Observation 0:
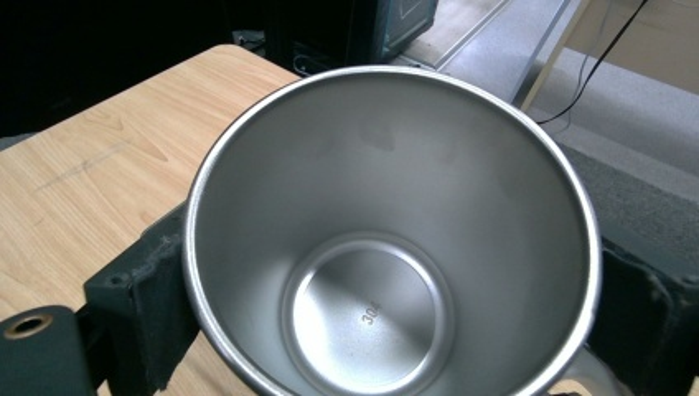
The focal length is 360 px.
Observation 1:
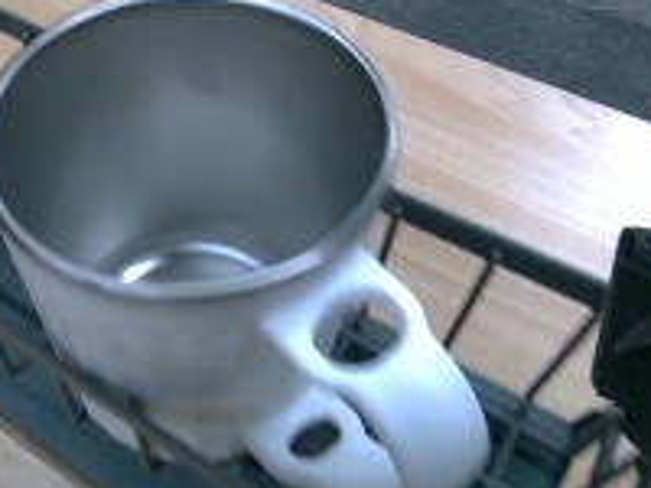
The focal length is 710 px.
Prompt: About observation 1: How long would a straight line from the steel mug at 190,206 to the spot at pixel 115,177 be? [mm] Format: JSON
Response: {"result_mm": 24}

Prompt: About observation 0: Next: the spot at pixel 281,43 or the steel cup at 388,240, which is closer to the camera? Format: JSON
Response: {"result": "steel cup at 388,240"}

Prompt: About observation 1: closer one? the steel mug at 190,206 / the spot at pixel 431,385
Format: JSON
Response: {"result": "spot at pixel 431,385"}

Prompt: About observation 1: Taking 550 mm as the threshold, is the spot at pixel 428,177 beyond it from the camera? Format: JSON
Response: {"result": false}

